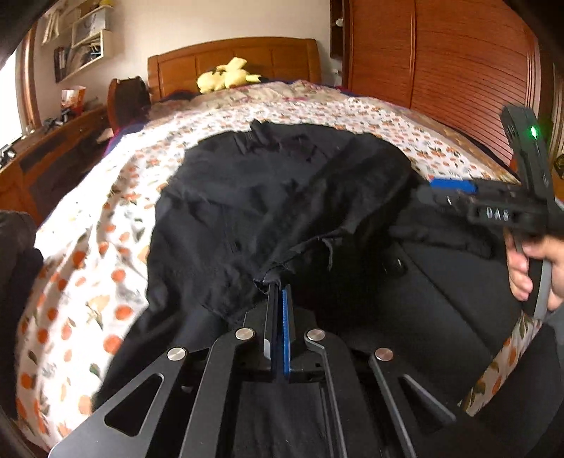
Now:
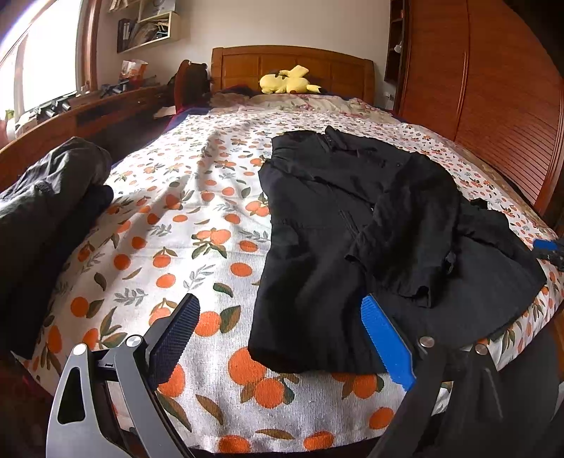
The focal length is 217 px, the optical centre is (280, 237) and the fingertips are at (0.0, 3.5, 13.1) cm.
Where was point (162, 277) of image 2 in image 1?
[66, 352]
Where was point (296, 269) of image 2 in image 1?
[150, 347]
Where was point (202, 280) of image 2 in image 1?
[84, 358]
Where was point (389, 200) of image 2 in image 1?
[282, 209]
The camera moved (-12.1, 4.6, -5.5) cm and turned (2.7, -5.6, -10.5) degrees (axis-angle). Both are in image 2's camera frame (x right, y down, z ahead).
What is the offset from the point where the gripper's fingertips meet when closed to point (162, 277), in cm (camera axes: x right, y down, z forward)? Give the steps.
Same point in image 1: (66, 352)
Lens distortion: too large to triangulate
Depth by eye ≈ 19.0 cm
Right of the camera ≈ -11.8 cm
Down from the camera ≈ 4.0 cm
From the fingertips = (right, down, depth) - fingertips = (-11.8, 4.0, 19.0) - (0.0, 3.5, 13.1) = (-11.8, 0.5, 5.9) cm
Between the fingers? no
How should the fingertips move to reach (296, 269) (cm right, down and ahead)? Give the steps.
Same point in image 1: (150, 347)
Lens distortion: too large to triangulate
Depth by eye ≈ 18.8 cm
Right of the camera = (x - centre x) * depth / focal length = (296 - 280) * 18.8 / 217 = 1.4 cm
Down from the camera = (y - centre y) * depth / focal length = (269 - 237) * 18.8 / 217 = 2.8 cm
From the fingertips = (right, down, depth) - fingertips = (1.4, 2.8, 18.8) - (0.0, 3.5, 13.1) = (1.4, -0.7, 5.7) cm
Between the fingers? no
